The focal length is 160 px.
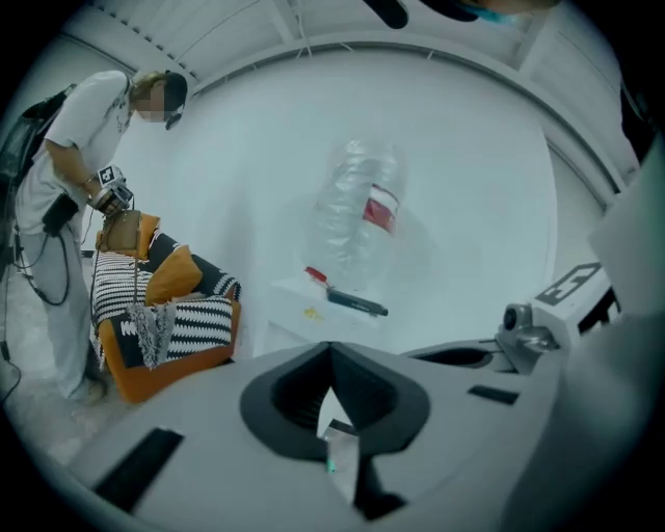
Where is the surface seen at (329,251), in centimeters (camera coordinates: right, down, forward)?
(-0.5, -3.6, 41.0)

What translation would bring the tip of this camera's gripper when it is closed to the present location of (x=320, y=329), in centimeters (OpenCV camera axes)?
(-3.5, 10.2, 25.2)

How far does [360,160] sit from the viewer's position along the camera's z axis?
1.234 feet

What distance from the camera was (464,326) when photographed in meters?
0.540

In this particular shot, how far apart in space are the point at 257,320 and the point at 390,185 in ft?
2.832

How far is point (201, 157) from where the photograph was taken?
973 millimetres

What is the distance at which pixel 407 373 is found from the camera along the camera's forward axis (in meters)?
0.059

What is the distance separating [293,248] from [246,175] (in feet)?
1.971

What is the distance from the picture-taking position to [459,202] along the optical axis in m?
0.551

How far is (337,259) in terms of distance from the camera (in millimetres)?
407

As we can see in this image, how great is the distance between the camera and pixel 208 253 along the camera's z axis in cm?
88.5

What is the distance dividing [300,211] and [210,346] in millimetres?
768

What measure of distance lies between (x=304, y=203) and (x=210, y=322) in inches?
27.95

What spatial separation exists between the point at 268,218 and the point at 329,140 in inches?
20.94

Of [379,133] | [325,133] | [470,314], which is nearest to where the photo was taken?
[470,314]

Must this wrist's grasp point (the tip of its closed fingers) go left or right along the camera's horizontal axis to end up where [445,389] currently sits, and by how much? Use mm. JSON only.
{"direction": "right", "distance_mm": 36}

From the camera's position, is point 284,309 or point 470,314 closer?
point 284,309

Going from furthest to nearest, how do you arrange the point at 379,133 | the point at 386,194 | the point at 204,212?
the point at 204,212
the point at 379,133
the point at 386,194

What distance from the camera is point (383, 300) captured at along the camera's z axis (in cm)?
62.1

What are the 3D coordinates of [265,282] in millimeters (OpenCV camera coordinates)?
(-343, 85, 772)

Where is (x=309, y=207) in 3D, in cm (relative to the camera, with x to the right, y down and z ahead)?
(-10.9, -28.1, 72.2)

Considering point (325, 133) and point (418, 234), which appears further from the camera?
point (325, 133)

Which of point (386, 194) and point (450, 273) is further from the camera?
point (450, 273)

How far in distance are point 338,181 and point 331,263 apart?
22.5cm

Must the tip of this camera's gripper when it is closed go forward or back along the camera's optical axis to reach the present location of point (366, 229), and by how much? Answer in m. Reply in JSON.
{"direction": "forward", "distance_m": 0.277}

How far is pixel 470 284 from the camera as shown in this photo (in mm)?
541

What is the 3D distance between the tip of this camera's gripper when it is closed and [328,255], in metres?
0.313
